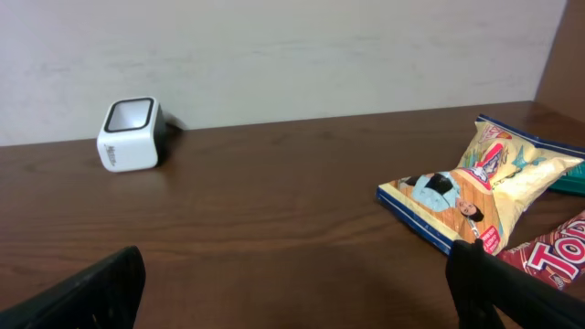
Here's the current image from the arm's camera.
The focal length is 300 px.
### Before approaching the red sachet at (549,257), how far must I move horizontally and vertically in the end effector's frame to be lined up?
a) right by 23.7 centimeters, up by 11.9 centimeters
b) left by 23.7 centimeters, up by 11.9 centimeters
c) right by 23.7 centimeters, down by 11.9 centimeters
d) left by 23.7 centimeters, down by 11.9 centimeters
c

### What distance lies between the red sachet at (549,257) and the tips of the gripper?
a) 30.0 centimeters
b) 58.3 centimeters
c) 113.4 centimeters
a

